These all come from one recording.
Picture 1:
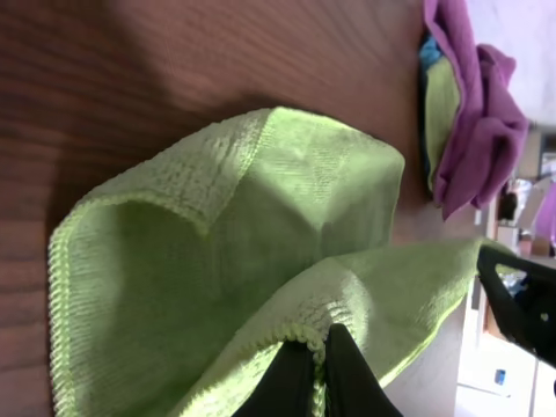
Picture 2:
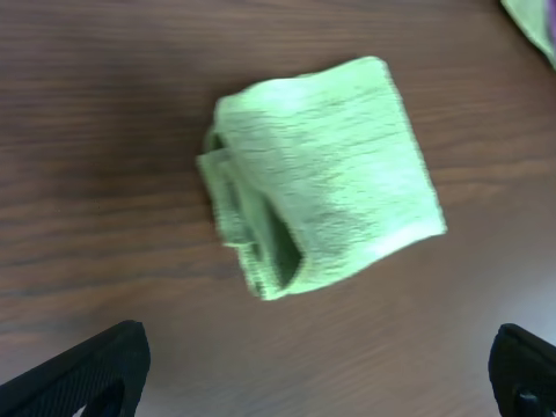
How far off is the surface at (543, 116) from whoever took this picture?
383 millimetres
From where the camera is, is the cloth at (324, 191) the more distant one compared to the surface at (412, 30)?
No
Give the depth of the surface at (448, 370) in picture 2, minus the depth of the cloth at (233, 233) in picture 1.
76 millimetres
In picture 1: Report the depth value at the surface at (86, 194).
137 millimetres
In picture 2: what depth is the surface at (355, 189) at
227 millimetres
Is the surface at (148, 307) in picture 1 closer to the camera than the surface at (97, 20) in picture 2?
Yes
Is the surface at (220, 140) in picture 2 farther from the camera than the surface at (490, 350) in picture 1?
No
